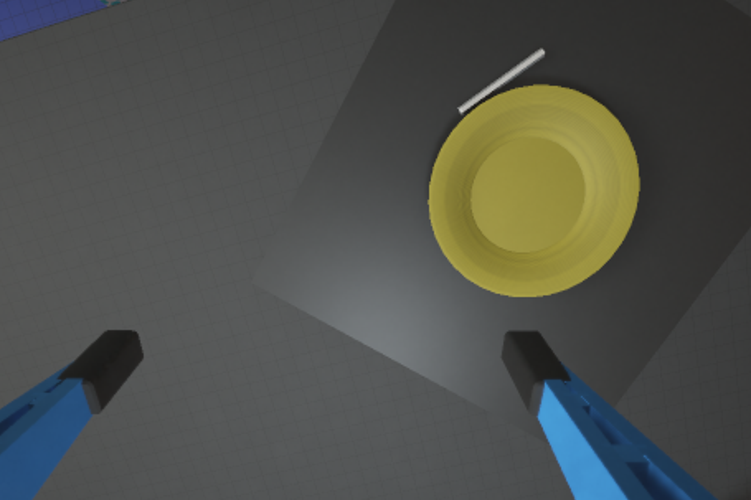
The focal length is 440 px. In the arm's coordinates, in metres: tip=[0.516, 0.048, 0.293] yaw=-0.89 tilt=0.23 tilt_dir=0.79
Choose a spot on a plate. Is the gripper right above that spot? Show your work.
Plate: at (533, 190)
Spot straight below the gripper: (359, 240)
Gap right in the picture ≈ 0.137 m
Gap up in the picture ≈ 0.039 m
Picture right, in the arm's axes = (cos(yaw), sin(yaw)) = (cos(-0.89), sin(-0.89)) = (0.629, -0.777)
Picture up, in the arm's axes = (-sin(yaw), cos(yaw)) = (0.777, 0.629)
Move = gap right · picture right + gap up · picture up = 0.137 · (0.629, -0.777) + 0.039 · (0.777, 0.629) = (0.116, -0.082) m
New position = tip + move = (0.516, 0.048) + (0.116, -0.082) = (0.632, -0.034) m
Distance to move = √(0.116² + (-0.082)²) = 0.142 m
Lined up (within 0.02 m)? 0.142 ≥ 0.02, so no
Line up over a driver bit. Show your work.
Driver bit: at (502, 81)
Spot straight below the gripper: (359, 240)
Gap right in the picture ≈ 0.107 m
Gap up in the picture ≈ 0.118 m
Picture right, in the arm's axes = (cos(yaw), sin(yaw)) = (cos(-0.89), sin(-0.89)) = (0.629, -0.777)
Picture up, in the arm's axes = (-sin(yaw), cos(yaw)) = (0.777, 0.629)
Move = gap right · picture right + gap up · picture up = 0.107 · (0.629, -0.777) + 0.118 · (0.777, 0.629) = (0.159, -0.009) m
New position = tip + move = (0.516, 0.048) + (0.159, -0.009) = (0.675, 0.039) m
Distance to move = √(0.159² + (-0.009)²) = 0.159 m
Lined up to begin with (within 0.02 m)? 0.159 ≥ 0.02, so no
